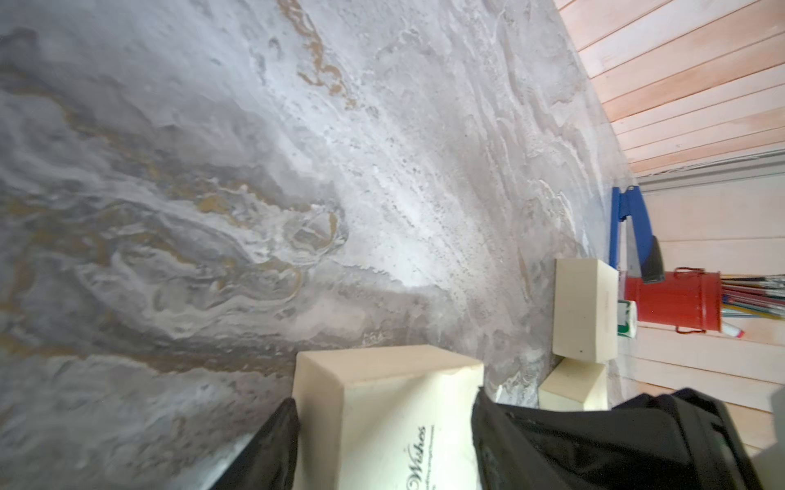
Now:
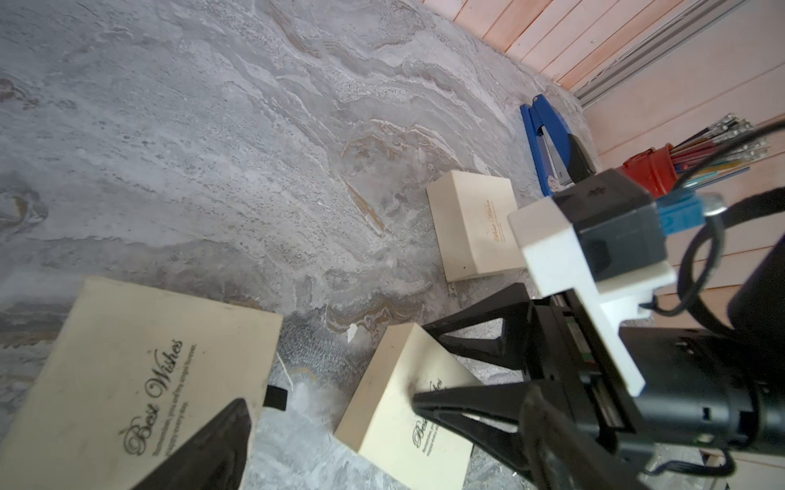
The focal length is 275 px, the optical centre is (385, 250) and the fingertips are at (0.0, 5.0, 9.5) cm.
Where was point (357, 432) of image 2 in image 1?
out of view
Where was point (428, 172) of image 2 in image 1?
[559, 242]
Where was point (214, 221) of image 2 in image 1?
[443, 266]
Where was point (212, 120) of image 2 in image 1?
[456, 156]
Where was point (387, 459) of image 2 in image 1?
out of view
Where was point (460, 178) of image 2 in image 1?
[599, 266]
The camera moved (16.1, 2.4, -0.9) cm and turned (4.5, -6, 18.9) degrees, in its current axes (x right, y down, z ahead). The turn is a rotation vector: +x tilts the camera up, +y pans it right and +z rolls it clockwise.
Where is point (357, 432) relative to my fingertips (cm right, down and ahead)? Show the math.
Match in image 1: out of view, so can't triangulate
Depth by eye ≈ 15.7 cm
Right of the camera ≈ -1.6 cm
Down from the camera ≈ 9.7 cm
From the fingertips = (right, down, depth) − fingertips = (-1.6, 9.7, 15.7) − (0.0, 5.0, 9.5) = (-1.6, 4.7, 6.2) cm
Between the fingers? no
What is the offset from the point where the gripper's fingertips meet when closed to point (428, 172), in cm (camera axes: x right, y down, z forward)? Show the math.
Match in image 1: (559, 242)
Lens distortion: small
Without the rotation = (559, 242) rotated by (-4.5, 6, -18.9) degrees = (591, 199)
Shift in x = 591 − 428 = 163 px
Pixels from centre = 591 − 385 = 206 px
Depth = (focal length × move right − pixels from centre × move ahead) ÷ shift = (275 × 16.1 − 206 × (-0.9)) ÷ 163 = (4427.5 − (-185.4)) ÷ 163 = 4612.9 ÷ 163 = 28.3 cm
Right of the camera ≈ 4.4 cm
Down from the camera ≈ -7.5 cm
From the fingertips = (right, down, depth) − fingertips = (4.4, -7.5, 28.3) − (0.0, 5.0, 9.5) = (4.4, -12.5, 18.8) cm
Between the fingers? no
